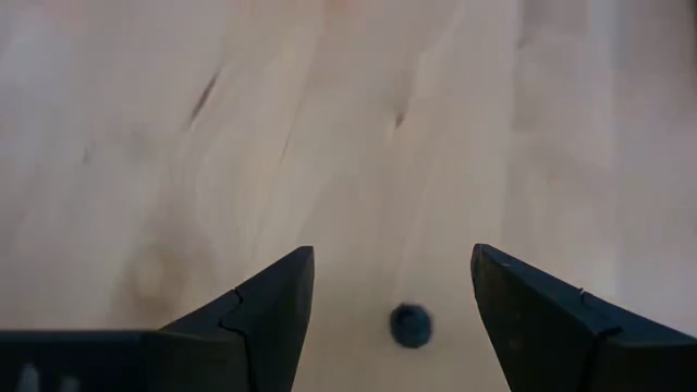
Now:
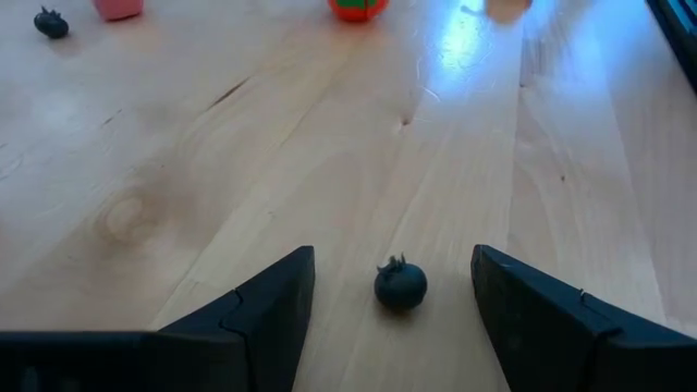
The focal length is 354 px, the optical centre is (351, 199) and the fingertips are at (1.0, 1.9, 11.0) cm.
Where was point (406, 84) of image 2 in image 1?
[396, 63]
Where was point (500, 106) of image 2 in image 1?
[496, 79]
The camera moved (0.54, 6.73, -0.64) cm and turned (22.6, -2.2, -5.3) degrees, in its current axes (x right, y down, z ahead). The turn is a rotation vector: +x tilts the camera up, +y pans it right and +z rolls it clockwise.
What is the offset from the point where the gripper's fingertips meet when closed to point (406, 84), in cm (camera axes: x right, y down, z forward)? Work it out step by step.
Same point in image 1: (396, 63)
Lens distortion: small
Corrected for the turn = (396, 63) rotated by (-22.6, 2.2, 5.3) degrees = (412, 213)
Parallax in y = 213 - 84 = 129 px
Pixels from centre = 213 - 199 = 14 px
Depth = (focal length * move down - pixels from centre * move ahead) / parallax = (354 * 6.73 - 14 * (-0.64)) / 129 = (2382.42 - (-8.96)) / 129 = 2391.38 / 129 = 18.5 cm
Right of the camera = (x - centre x) * depth / focal length = (406 - 351) * 18.5 / 354 = 2.9 cm
Down from the camera = (y - centre y) * depth / focal length = (84 - 199) * 18.5 / 354 = -6.0 cm
From the fingertips = (right, down, depth) - fingertips = (2.9, -6.0, 18.5) - (1.0, 1.9, 11.0) = (1.9, -7.9, 7.5) cm
Would the fingertips close on that exact spot? no
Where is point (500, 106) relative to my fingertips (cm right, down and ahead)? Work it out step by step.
Same point in image 1: (496, 79)
Lens distortion: small
Corrected for the turn = (496, 79) rotated by (-22.6, 2.2, 5.3) degrees = (509, 236)
Parallax in y = 236 - 106 = 130 px
Pixels from centre = 236 - 199 = 37 px
Depth = (focal length * move down - pixels from centre * move ahead) / parallax = (354 * 6.73 - 37 * (-0.64)) / 130 = (2382.42 - (-23.68)) / 130 = 2406.1 / 130 = 18.5 cm
Right of the camera = (x - centre x) * depth / focal length = (500 - 351) * 18.5 / 354 = 7.8 cm
Down from the camera = (y - centre y) * depth / focal length = (106 - 199) * 18.5 / 354 = -4.9 cm
From the fingertips = (right, down, depth) - fingertips = (7.8, -4.9, 18.5) - (1.0, 1.9, 11.0) = (6.8, -6.8, 7.5) cm
Would the fingertips close on that exact spot? no
